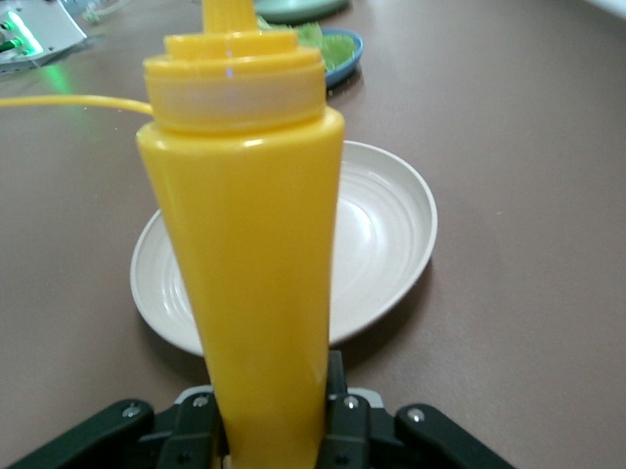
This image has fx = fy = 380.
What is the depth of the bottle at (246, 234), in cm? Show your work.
Real size ~ 3.9 cm
Opposite edges: (168, 229), (333, 240)
Apparent size = sqrt((333 - 168)**2 + (240 - 229)**2) = 165 px
Distance = focal length * real size / apparent size = 380 * 3.9 / 165 = 9.0 cm
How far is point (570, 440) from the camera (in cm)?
15.5
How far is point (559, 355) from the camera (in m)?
0.181
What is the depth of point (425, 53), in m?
0.485
